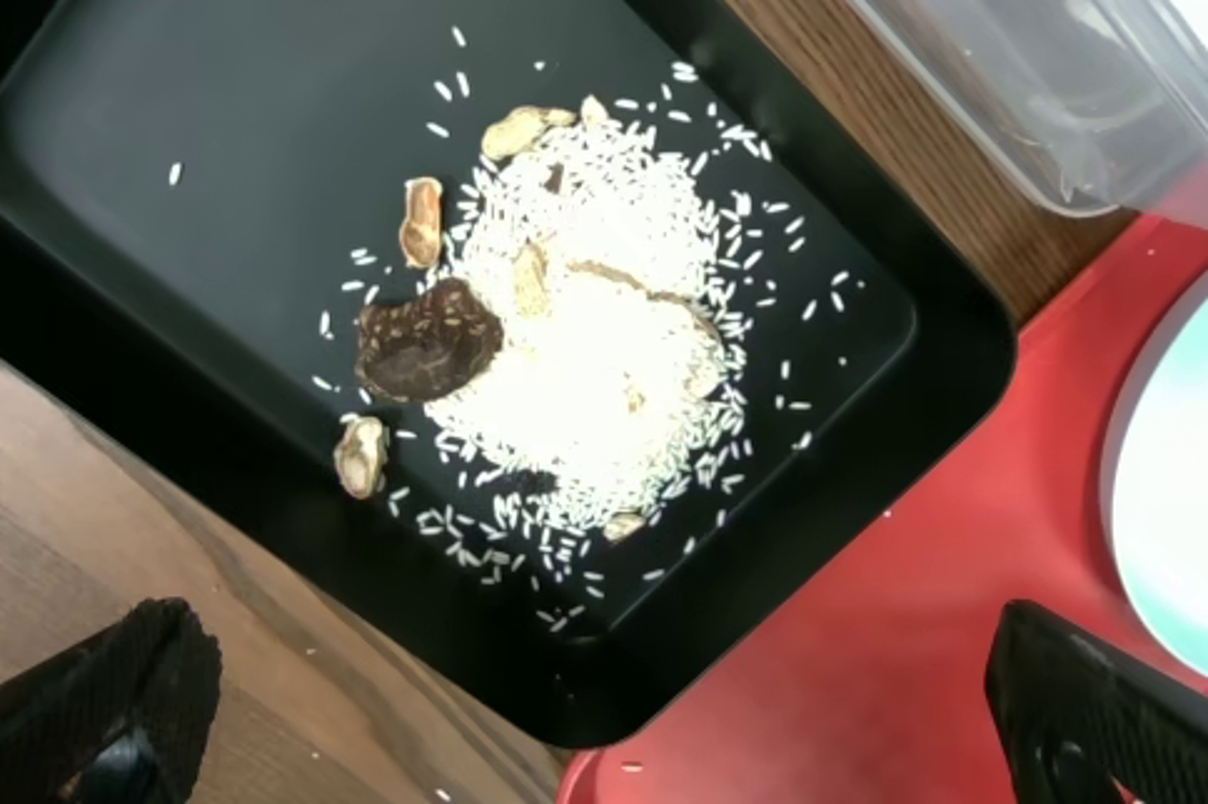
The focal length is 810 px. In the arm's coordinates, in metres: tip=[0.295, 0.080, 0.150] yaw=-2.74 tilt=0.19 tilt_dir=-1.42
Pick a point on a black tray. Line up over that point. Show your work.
Black tray: pixel (98, 43)
Spot straight below the gripper: (575, 335)
Error right in the image ≈ -0.131 m
Error up in the image ≈ 0.082 m
Image right, in the arm's axes = (cos(yaw), sin(yaw)) = (cos(-2.74), sin(-2.74)) = (-0.920, -0.391)
Image up, in the arm's axes = (-sin(yaw), cos(yaw)) = (0.391, -0.920)
Move = error right × image right + error up × image up = -0.131 × (-0.920, -0.391) + 0.082 × (0.391, -0.920) = (0.153, -0.024) m
New position = tip + move = (0.295, 0.080) + (0.153, -0.024) = (0.448, 0.056) m
Distance to move = √(0.153² + (-0.024)²) = 0.155 m
Lined up before moving (within 0.02 m)? 0.155 ≥ 0.02, so no
